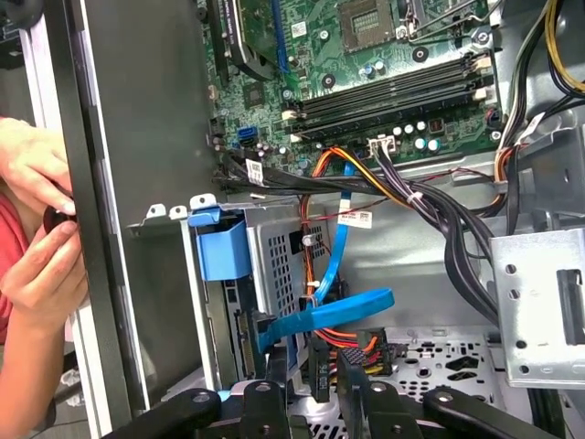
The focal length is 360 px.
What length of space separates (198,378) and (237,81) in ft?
0.85

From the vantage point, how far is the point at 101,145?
0.698 ft

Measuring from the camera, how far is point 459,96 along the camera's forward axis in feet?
0.84

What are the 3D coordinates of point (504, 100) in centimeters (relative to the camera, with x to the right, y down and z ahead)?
(15.7, -9.1, 26.4)

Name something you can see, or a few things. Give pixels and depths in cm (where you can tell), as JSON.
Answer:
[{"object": "blue data cable", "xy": [329, 316]}, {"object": "black power connector", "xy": [320, 367], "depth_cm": 17.0}]

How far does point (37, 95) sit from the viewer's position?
1.597ft

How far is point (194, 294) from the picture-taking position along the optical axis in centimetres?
21.1

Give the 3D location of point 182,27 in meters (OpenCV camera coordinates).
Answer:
(-0.098, -0.178, 0.327)

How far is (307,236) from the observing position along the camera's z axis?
0.869 ft

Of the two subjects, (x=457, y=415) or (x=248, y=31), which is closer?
(x=457, y=415)

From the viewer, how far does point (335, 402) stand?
0.707 feet

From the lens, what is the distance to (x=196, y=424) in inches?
3.82

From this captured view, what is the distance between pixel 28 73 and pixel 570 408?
26.01 inches

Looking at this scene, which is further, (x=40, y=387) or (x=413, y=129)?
(x=40, y=387)

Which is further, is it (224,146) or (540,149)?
(224,146)

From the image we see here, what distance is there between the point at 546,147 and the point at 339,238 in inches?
5.31

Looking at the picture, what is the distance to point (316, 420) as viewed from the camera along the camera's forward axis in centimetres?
20.3

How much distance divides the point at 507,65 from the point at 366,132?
0.363 feet
